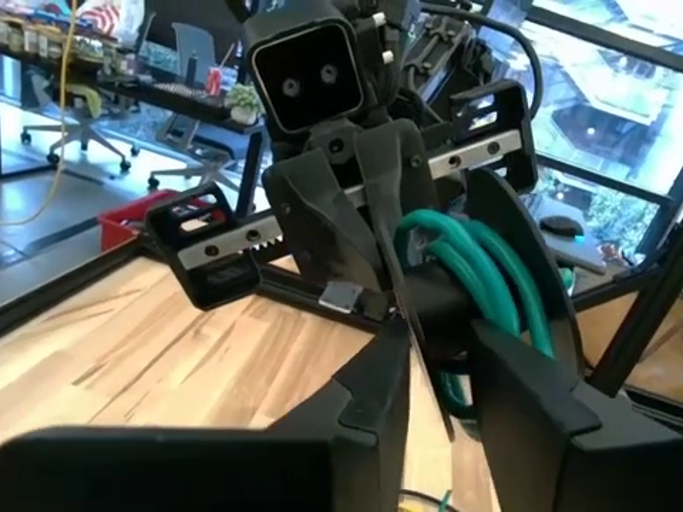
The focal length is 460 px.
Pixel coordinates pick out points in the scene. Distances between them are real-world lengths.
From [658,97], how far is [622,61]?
360 mm

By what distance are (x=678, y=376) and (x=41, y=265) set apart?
8.067 ft

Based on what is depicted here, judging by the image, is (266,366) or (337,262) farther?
(266,366)

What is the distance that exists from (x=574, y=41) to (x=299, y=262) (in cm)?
364.8

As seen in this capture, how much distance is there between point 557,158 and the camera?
11.134 feet

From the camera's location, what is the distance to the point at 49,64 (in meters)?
2.069

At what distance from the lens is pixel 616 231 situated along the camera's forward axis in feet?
11.100

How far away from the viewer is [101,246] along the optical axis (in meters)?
2.406

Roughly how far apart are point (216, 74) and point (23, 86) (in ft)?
6.111

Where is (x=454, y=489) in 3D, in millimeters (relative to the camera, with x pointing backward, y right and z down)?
(-466, 118, 244)

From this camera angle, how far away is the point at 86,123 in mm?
3362

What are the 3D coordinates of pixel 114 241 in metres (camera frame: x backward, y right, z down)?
(-2.352, -1.100, -0.072)

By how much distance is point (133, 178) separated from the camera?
342.5 centimetres

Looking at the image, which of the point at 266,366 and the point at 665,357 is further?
the point at 665,357

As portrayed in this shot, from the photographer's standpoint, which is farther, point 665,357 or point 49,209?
point 49,209

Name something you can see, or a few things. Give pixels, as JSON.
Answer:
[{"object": "ring", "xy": [481, 270]}]

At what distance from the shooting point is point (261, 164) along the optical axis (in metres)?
2.367

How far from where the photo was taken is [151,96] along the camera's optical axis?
203.9 cm
